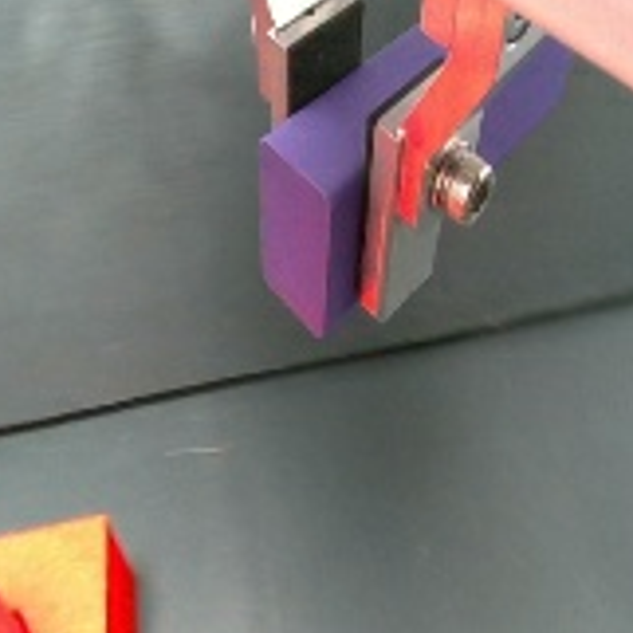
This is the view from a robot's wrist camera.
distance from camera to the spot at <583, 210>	350 millimeters
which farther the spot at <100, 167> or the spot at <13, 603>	The spot at <100, 167>
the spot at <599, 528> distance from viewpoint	300 millimeters
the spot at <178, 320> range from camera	328 millimeters
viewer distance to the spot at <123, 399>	329 millimeters
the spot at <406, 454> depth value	320 millimeters
